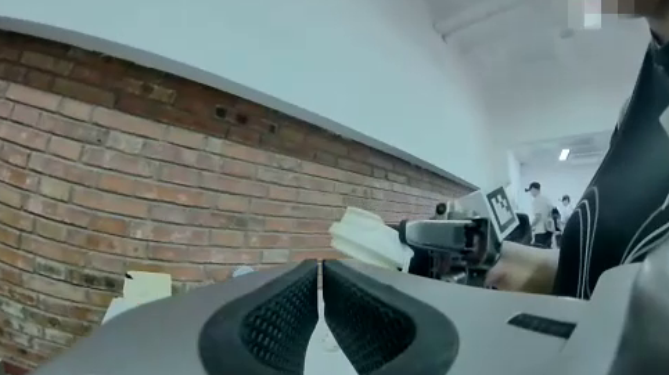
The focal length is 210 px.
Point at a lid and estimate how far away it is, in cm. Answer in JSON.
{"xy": [369, 238], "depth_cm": 17.9}
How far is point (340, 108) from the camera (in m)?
0.78
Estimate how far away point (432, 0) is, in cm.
162.6
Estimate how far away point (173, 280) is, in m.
0.50
